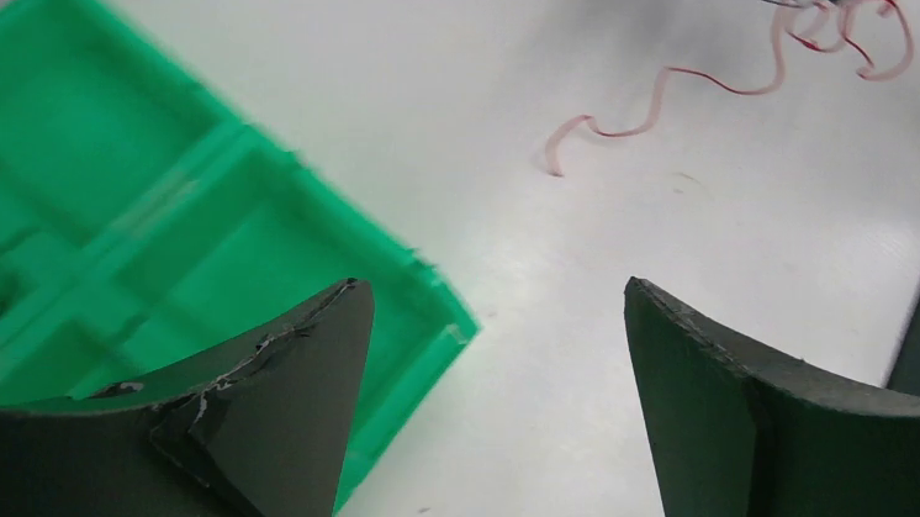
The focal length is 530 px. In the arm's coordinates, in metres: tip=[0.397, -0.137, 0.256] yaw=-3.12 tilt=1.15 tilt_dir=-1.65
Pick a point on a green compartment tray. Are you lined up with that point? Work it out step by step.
Green compartment tray: at (159, 227)
Where the gripper would land if it went straight down: (436, 333)
Gap right in the picture ≈ -0.149 m
Gap up in the picture ≈ 0.049 m
Picture right, in the arm's axes = (cos(yaw), sin(yaw)) = (cos(-3.12), sin(-3.12)) = (-1.000, -0.022)
Picture up, in the arm's axes = (-sin(yaw), cos(yaw)) = (0.022, -1.000)
Move = gap right · picture right + gap up · picture up = -0.149 · (-1.000, -0.022) + 0.049 · (0.022, -1.000) = (0.150, -0.046) m
Goal = tip + move = (0.397, -0.137) + (0.150, -0.046) = (0.547, -0.183) m
Distance to move = √(0.150² + (-0.046)²) = 0.157 m
Lined up (within 0.02 m)? 0.157 ≥ 0.02, so no
